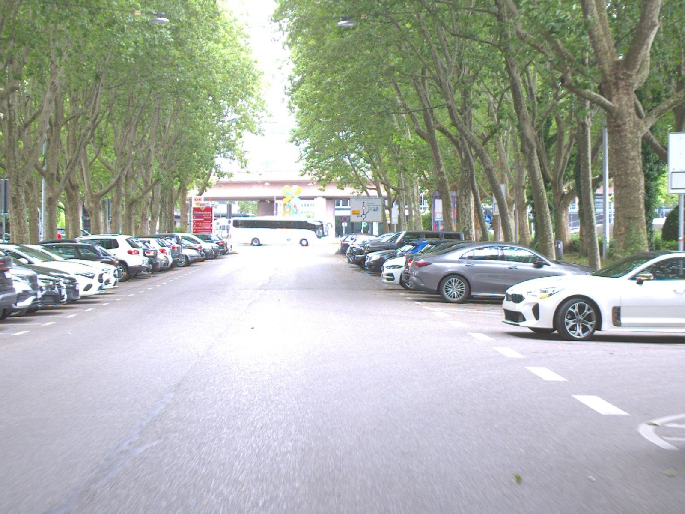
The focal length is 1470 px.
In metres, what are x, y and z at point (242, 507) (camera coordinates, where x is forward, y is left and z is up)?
(8.18, 0.56, -1.39)

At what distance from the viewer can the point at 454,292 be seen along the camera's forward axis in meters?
33.4

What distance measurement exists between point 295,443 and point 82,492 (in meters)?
2.41

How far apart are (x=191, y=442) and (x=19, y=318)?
58.3 feet

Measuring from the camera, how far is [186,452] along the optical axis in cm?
1017

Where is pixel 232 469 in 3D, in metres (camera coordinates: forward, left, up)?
(9.55, 0.72, -1.37)

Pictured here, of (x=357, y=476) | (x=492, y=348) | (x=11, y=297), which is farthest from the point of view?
(x=11, y=297)

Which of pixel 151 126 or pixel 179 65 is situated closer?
pixel 179 65

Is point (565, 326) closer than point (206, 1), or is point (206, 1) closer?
point (565, 326)

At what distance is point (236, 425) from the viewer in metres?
11.6

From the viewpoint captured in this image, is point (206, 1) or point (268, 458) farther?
point (206, 1)

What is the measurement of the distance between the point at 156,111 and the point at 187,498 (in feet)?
226

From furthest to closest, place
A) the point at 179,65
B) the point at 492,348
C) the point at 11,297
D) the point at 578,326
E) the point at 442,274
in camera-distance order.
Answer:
the point at 179,65 → the point at 442,274 → the point at 11,297 → the point at 578,326 → the point at 492,348

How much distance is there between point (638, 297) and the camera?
72.4 ft

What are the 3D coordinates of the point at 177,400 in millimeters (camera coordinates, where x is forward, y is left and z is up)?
(13361, 1503, -1297)

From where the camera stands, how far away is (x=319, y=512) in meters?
8.11

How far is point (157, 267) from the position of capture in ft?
169

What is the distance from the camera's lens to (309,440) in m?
10.9

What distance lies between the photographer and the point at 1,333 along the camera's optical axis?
23.7 m

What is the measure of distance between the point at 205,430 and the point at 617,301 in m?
11.9

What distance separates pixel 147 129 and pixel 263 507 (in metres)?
69.0

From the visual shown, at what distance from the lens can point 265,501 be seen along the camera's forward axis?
8287mm

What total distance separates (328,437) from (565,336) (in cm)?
1288
